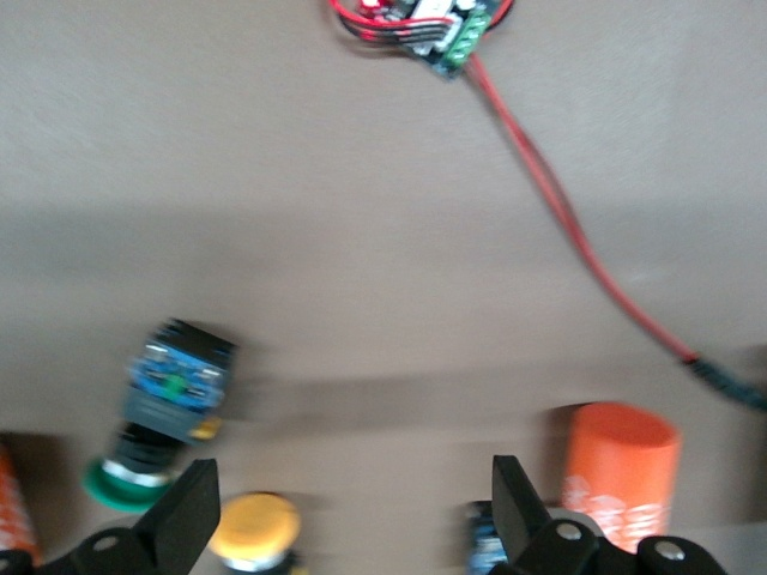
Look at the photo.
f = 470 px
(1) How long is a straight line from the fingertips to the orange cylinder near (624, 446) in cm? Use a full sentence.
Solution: The separation between the fingertips and the orange cylinder near (624, 446) measures 13.1 cm.
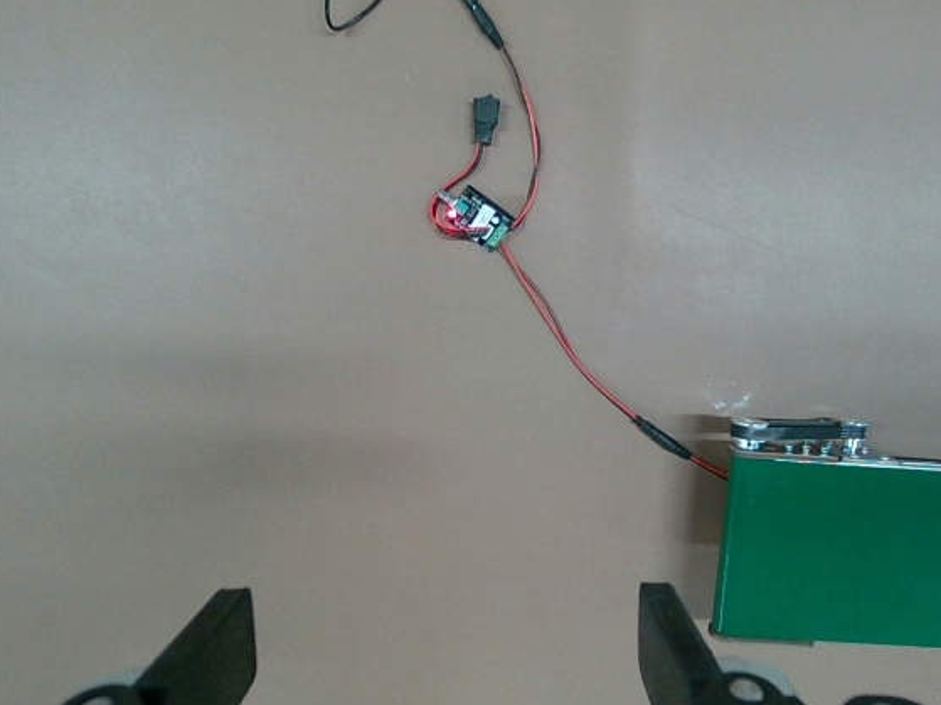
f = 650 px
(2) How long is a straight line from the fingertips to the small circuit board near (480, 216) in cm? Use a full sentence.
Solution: The separation between the fingertips and the small circuit board near (480, 216) measures 41.6 cm.
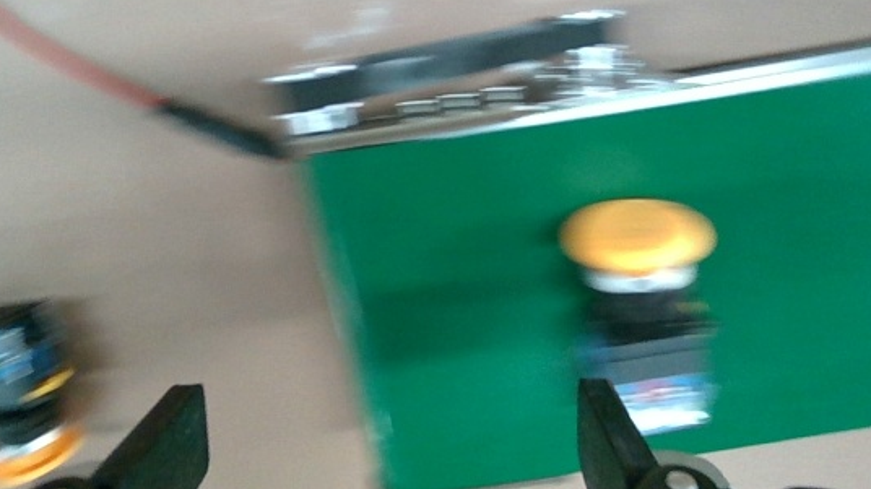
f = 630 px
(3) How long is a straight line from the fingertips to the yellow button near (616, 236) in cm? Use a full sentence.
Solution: The separation between the fingertips and the yellow button near (616, 236) measures 9.4 cm.
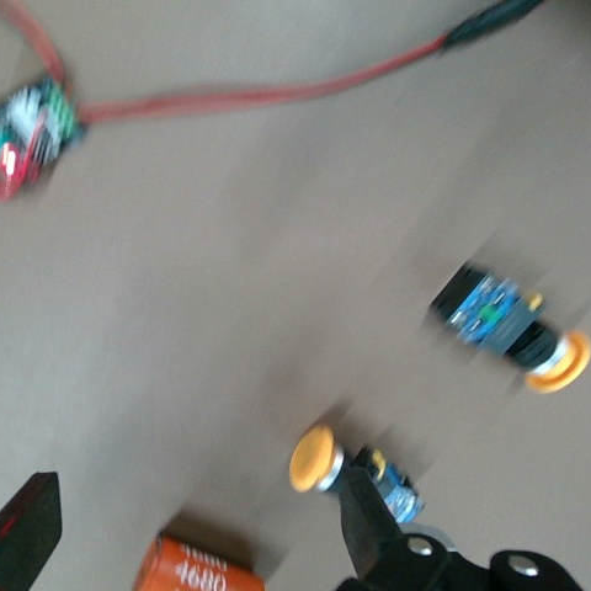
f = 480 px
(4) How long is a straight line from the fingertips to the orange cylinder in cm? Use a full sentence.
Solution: The separation between the fingertips and the orange cylinder measures 18.0 cm.
